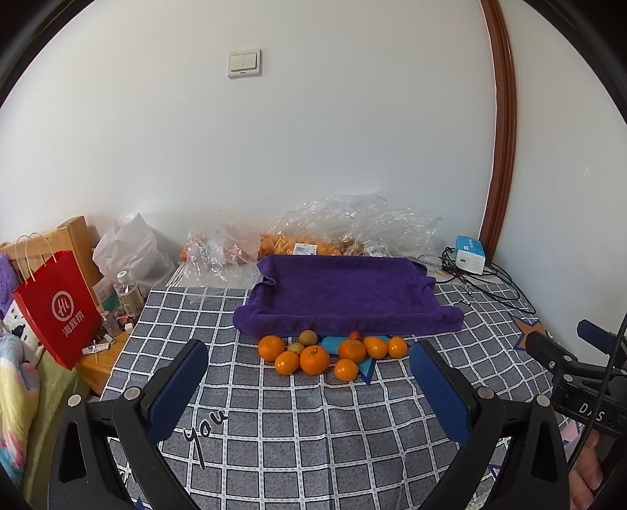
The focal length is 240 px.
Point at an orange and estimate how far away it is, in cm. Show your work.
Pixel: (313, 359)
Edge pixels: (303, 349), (325, 371)
Size in the image = sqrt((325 - 303)**2 + (371 - 349)**2) = 31 px
True size ~ 4.2 cm
Distance from the camera = focal length * true size / size in the image = 240 * 4.2 / 31 = 32.5 cm
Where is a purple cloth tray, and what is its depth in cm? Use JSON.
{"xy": [344, 292], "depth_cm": 47.9}
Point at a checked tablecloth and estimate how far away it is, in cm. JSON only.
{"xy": [313, 432], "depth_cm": 23.7}
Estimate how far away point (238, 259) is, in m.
0.506
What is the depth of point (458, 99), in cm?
47.5
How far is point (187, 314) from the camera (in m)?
0.402
